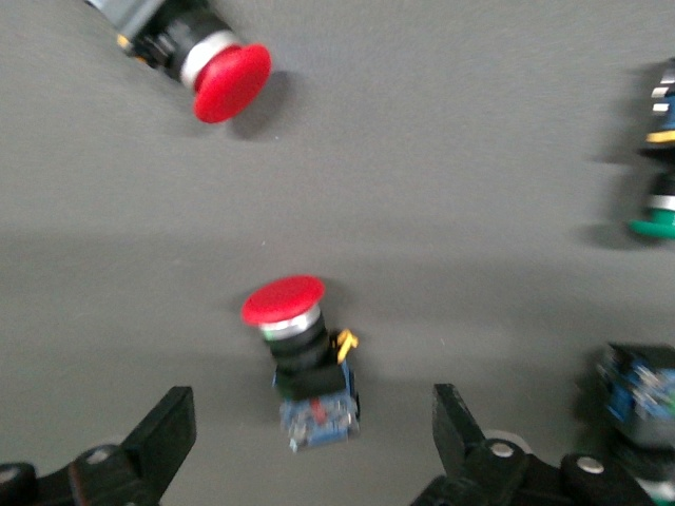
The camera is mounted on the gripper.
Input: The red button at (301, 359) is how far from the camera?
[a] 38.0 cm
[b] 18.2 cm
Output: [b] 18.2 cm
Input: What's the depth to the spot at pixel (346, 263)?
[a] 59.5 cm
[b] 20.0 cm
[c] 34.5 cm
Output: [b] 20.0 cm
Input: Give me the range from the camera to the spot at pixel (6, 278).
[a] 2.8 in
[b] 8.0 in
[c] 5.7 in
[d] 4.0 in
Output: [b] 8.0 in
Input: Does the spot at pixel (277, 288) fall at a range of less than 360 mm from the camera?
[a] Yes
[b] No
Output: [a] Yes
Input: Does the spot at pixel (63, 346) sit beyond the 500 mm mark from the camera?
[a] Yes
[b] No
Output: [b] No
